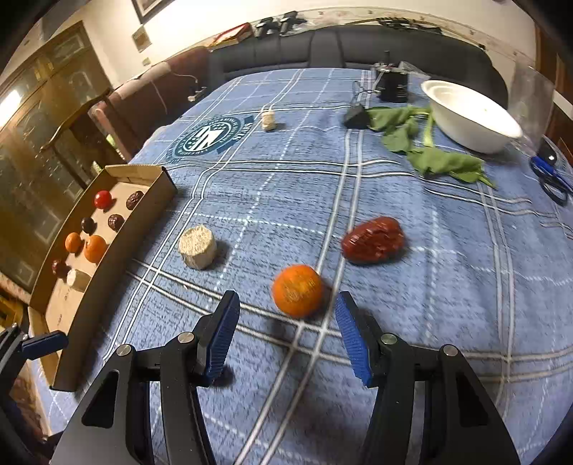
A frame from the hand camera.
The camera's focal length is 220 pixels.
[INFO] depth to the surface at (x=324, y=97): 31 cm
[INFO] depth to the surface at (x=446, y=258): 12 cm
[INFO] depth to the surface at (x=409, y=227): 15 cm
